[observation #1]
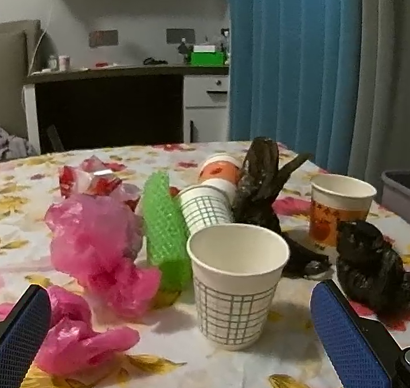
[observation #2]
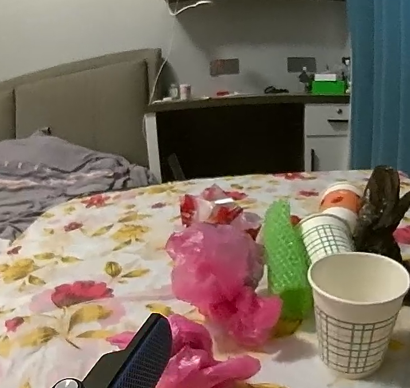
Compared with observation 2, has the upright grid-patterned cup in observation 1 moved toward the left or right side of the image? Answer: left
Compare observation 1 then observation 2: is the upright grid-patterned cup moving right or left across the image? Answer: right
